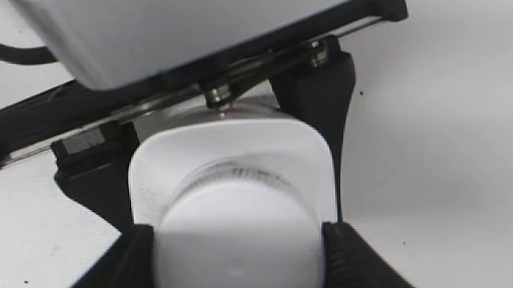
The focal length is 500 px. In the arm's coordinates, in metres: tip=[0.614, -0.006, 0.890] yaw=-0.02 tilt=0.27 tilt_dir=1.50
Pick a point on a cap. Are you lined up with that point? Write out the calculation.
Cap: pixel (234, 272)
Where the gripper would land: (239, 260)
Offset right in the image ≈ -0.002 m
Offset up in the image ≈ 0.002 m
Image right, in the arm's axes = (cos(yaw), sin(yaw)) = (cos(-0.02), sin(-0.02)) = (1.000, -0.020)
Image up, in the arm's axes = (-sin(yaw), cos(yaw)) = (0.020, 1.000)
Move = offset right × image right + offset up × image up = -0.002 × (1.000, -0.020) + 0.002 × (0.020, 1.000) = (-0.002, 0.002) m
Goal = tip + move = (0.614, -0.006) + (-0.002, 0.002) = (0.612, -0.004) m
Length of the move = √((-0.002)² + 0.002²) = 0.003 m
Lined up (within 0.02 m)? 0.003 < 0.02, so yes
